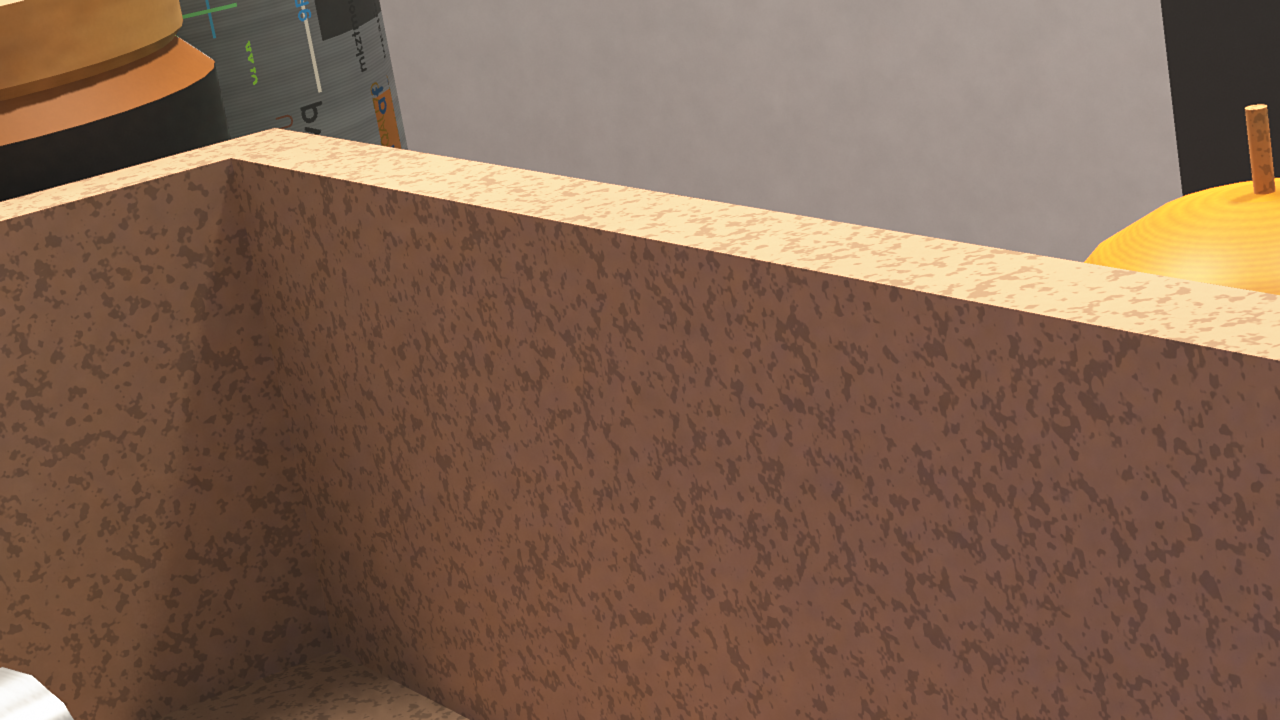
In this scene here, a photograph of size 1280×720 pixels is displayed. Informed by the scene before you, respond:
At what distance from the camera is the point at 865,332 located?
0.253m

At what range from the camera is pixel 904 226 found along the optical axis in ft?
12.332

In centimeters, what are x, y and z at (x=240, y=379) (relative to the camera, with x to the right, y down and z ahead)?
(-5.4, 0.3, 37.2)

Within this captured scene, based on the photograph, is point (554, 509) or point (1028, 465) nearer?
point (1028, 465)

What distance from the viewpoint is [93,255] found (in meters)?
0.358

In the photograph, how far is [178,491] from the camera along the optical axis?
1.211 feet

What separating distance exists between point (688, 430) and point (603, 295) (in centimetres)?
1.8

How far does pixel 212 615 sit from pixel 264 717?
0.018 meters

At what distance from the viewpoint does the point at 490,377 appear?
1.052 feet

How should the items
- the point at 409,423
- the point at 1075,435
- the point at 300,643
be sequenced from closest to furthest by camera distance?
1. the point at 1075,435
2. the point at 409,423
3. the point at 300,643

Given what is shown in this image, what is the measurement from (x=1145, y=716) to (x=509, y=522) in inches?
4.35

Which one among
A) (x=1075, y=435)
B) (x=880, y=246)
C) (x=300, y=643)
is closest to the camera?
(x=1075, y=435)

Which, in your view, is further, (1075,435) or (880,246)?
(880,246)

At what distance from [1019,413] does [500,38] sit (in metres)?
3.896

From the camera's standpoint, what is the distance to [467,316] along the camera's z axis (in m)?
0.321

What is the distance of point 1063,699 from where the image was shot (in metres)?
0.244

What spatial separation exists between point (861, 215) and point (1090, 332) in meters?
3.587

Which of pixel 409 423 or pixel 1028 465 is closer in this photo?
pixel 1028 465

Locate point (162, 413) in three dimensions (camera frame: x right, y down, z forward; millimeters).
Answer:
(-64, 7, 366)

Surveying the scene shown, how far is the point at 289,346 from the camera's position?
36.8cm

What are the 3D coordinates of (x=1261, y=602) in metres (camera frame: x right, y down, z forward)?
(0.050, 0.019, 0.218)

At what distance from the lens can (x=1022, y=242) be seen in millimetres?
3651

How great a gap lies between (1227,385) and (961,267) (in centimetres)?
4.1
